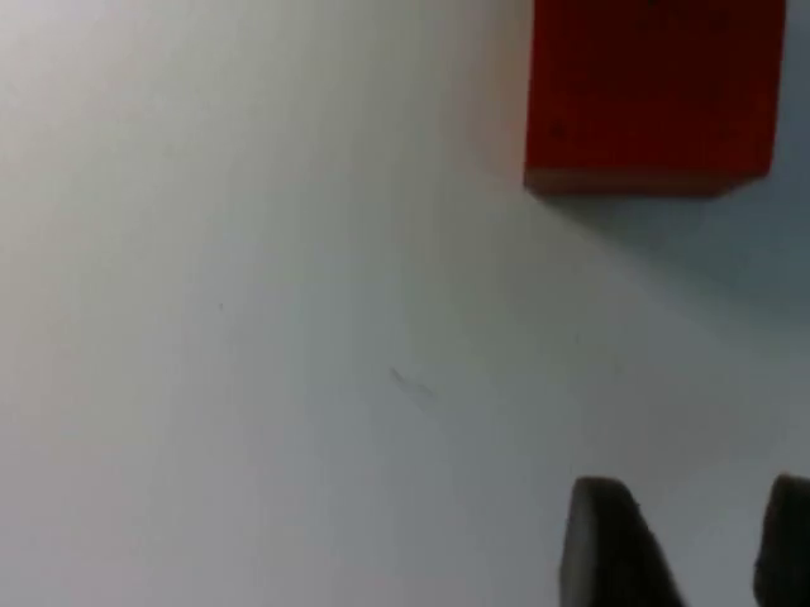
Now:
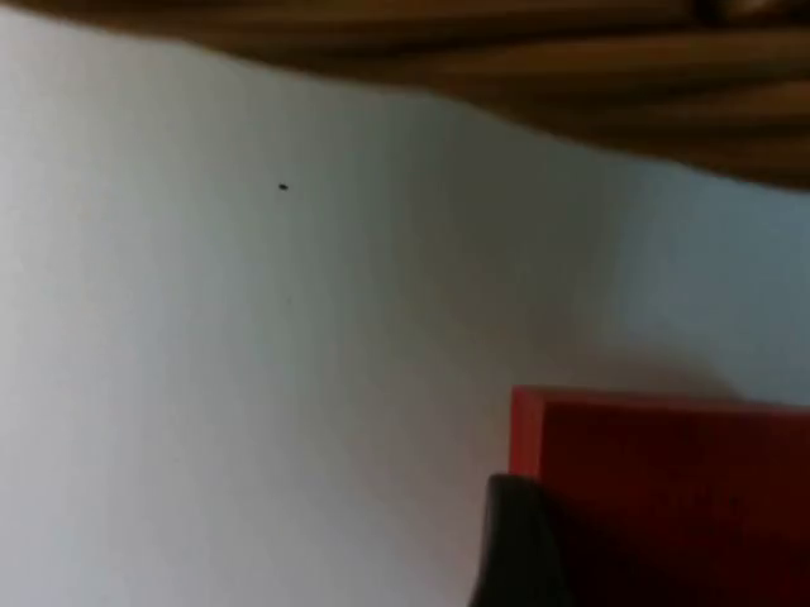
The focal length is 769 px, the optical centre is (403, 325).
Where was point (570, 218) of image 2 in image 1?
out of view
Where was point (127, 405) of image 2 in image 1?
[358, 59]
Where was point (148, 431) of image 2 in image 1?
[373, 81]
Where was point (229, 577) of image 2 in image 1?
[426, 195]
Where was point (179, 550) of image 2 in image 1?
[390, 173]
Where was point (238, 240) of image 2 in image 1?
out of view
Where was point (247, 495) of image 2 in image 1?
[445, 134]
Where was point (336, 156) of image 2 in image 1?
out of view
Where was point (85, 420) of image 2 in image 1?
[326, 69]
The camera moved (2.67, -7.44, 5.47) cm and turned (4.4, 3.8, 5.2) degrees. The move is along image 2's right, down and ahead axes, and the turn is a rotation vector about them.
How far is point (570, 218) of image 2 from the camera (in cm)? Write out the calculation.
In image 1: out of view, so can't triangulate
Depth by eye: about 16.5 cm
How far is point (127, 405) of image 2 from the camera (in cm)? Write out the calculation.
In image 1: (358, 59)
Lens distortion: small
Without the rotation = (358, 59) rotated by (-4.4, -3.8, -5.2) degrees = (287, 129)
Disparity in y = 129 - 405 = -276 px
Pixels from centre = 129 - 325 = -196 px
Depth = (focal length * move down - pixels from centre * move ahead) / disparity = (769 * (-7.44) - (-196) * 5.47) / (-276) = (-5721.36 - (-1072.12)) / (-276) = -4649.24 / (-276) = 16.8 cm
